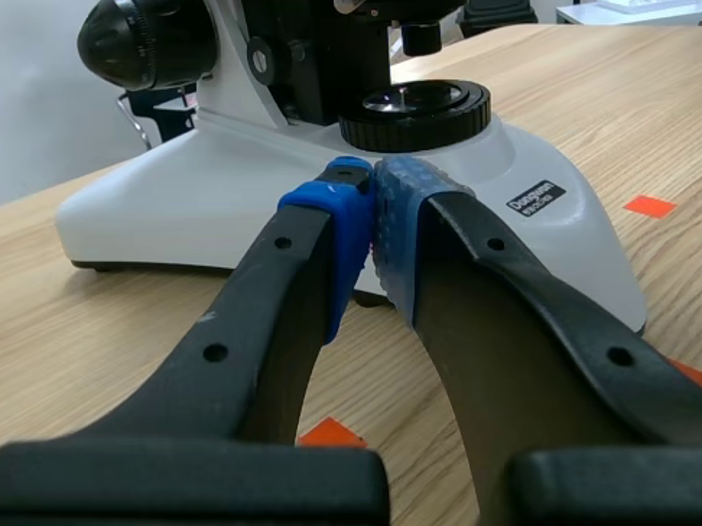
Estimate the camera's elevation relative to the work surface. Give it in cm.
about 15.6 cm
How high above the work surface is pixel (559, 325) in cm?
about 10.7 cm
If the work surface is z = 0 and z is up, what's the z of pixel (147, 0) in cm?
about 14.1 cm
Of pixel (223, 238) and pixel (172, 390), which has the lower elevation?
pixel (223, 238)
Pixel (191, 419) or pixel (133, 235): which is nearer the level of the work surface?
pixel (133, 235)
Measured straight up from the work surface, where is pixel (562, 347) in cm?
about 10.6 cm
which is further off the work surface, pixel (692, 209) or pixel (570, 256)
pixel (570, 256)
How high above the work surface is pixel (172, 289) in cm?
about 0.0 cm
